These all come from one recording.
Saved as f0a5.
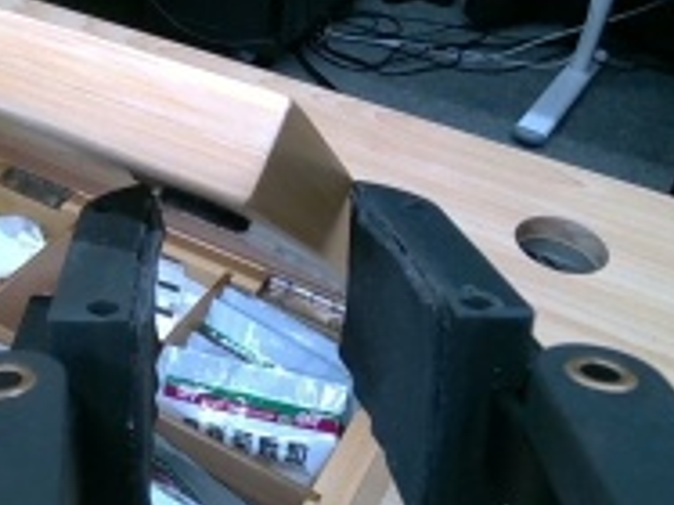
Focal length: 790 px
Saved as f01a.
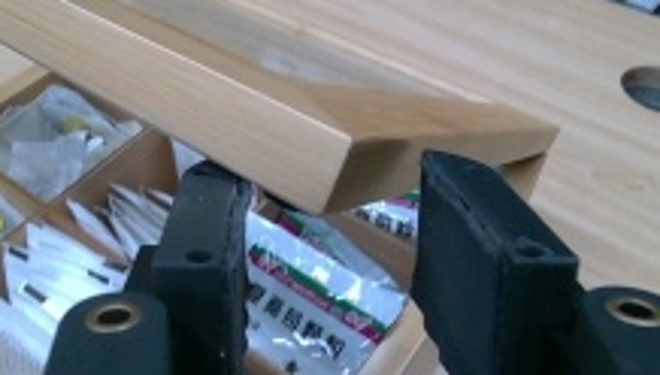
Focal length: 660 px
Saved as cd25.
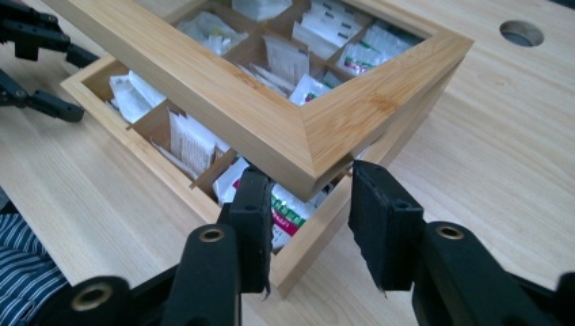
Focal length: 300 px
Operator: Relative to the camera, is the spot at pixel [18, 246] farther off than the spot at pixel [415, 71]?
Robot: yes
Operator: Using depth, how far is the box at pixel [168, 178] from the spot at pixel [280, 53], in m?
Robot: 0.14 meters
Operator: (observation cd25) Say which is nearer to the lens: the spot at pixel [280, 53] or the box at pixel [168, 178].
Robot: the box at pixel [168, 178]
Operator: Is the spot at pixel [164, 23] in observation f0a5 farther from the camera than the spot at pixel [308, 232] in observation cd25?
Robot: yes
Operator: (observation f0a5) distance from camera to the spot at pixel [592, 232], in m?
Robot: 0.48 meters
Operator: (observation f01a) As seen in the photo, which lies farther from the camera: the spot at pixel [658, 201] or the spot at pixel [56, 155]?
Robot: the spot at pixel [658, 201]
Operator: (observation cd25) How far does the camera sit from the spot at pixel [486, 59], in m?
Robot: 0.34 meters
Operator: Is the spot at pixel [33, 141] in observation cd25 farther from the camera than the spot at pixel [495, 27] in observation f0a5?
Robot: no
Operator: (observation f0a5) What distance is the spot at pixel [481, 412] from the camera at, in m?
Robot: 0.08 meters
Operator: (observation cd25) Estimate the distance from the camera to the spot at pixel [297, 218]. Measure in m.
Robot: 0.18 meters
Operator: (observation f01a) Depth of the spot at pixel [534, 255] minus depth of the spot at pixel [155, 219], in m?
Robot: -0.19 meters
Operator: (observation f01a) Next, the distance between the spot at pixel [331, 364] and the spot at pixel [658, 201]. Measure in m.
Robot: 0.24 meters
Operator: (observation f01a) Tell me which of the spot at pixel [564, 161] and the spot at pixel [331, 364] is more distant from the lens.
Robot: the spot at pixel [564, 161]
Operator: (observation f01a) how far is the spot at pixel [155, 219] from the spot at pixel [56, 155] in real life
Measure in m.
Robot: 0.06 meters
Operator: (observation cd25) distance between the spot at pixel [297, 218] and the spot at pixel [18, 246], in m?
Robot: 0.32 meters
